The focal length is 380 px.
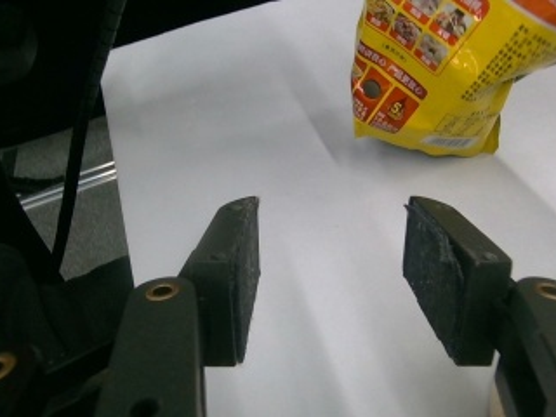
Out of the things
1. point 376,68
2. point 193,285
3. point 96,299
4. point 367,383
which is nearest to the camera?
point 193,285

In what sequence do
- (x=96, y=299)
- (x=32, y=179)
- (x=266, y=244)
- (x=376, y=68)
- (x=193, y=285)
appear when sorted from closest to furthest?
(x=193, y=285), (x=376, y=68), (x=266, y=244), (x=96, y=299), (x=32, y=179)

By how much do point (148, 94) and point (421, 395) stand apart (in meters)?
0.299

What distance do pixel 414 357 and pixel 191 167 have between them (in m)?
0.187

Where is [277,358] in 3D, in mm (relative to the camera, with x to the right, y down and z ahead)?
(0, 73, 184)

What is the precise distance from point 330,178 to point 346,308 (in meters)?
0.089

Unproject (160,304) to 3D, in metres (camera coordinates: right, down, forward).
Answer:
(-0.020, 0.017, 0.067)

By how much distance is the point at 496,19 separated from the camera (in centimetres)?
15.4

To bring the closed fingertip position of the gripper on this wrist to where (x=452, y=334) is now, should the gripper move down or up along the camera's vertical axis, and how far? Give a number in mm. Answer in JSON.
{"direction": "down", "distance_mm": 19}

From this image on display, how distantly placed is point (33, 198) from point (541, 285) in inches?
53.56

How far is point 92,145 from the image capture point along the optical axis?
4.365ft

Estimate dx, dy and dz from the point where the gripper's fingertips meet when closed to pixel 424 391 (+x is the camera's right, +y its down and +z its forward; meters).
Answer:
(0.049, 0.075, 0.052)

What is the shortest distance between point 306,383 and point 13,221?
12.09 inches

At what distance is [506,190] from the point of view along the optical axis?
21.8cm

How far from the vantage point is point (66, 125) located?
3.988 ft

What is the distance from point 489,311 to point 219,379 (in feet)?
0.481

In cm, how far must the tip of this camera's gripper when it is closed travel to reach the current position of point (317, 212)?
12.1

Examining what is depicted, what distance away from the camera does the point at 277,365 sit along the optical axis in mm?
182

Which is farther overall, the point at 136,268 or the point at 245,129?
the point at 245,129

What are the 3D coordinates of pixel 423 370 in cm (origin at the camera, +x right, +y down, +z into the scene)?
(6.7, 7.5, 16.9)

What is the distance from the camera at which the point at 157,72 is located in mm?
344

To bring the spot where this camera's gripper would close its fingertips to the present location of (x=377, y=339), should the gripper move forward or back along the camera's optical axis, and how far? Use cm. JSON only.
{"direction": "forward", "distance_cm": 6.9}

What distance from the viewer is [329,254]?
0.213 m

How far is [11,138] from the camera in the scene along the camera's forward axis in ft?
3.844

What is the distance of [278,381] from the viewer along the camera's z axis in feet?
0.584

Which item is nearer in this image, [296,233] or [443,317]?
[443,317]

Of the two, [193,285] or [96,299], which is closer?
[193,285]
